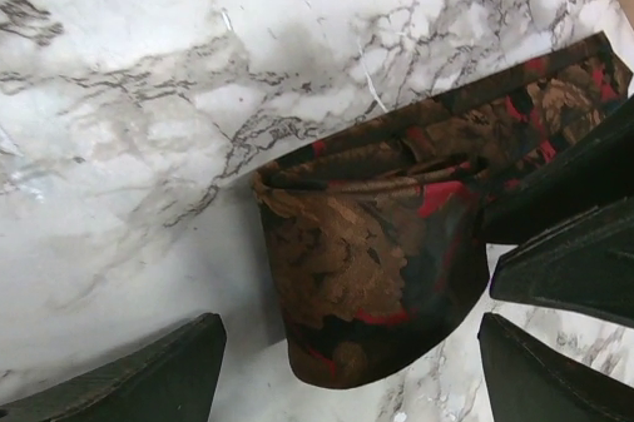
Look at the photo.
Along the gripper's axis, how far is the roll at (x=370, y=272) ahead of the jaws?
about 0.8 centimeters
